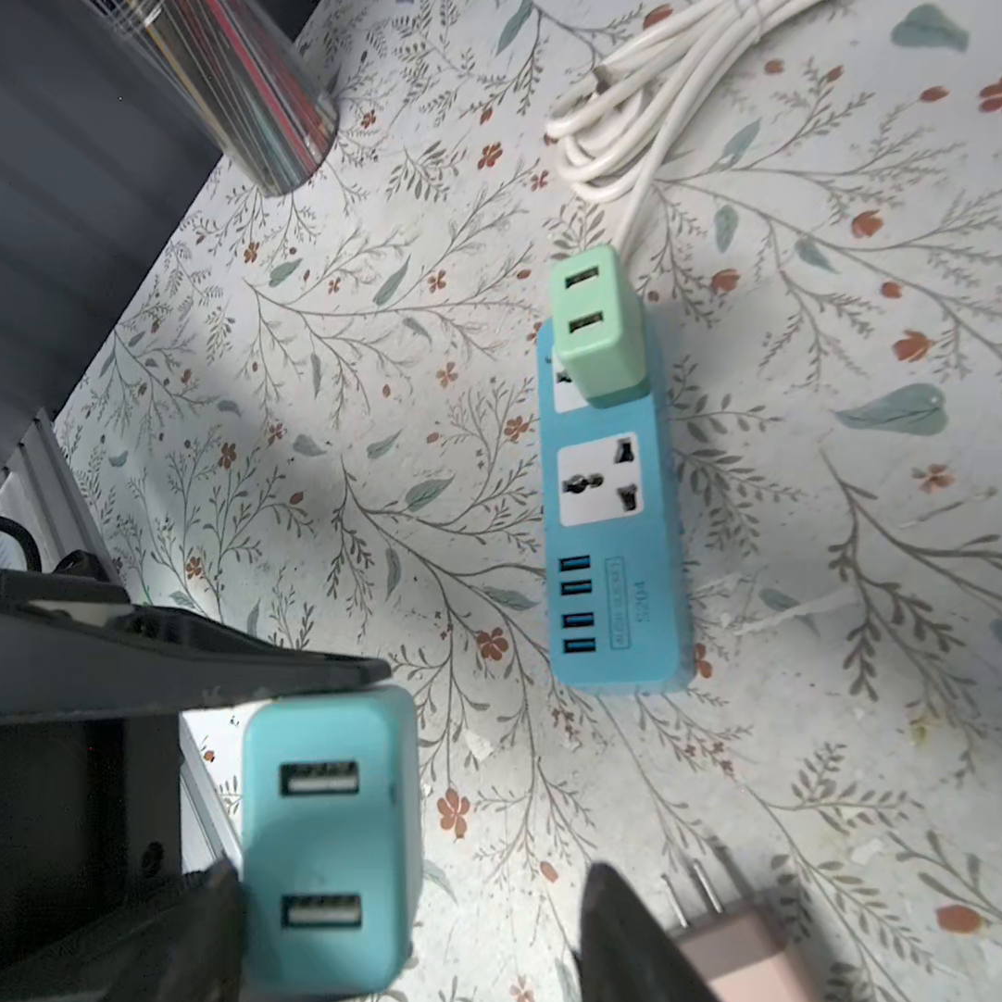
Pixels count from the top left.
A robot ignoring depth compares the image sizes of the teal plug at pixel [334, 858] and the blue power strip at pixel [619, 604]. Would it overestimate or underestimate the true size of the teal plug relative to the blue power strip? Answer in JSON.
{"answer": "overestimate"}
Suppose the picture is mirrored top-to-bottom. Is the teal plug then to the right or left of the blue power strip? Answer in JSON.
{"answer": "left"}
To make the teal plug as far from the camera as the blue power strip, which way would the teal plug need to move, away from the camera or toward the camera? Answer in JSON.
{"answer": "away from the camera"}
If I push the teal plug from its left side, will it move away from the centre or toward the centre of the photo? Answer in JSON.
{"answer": "toward the centre"}
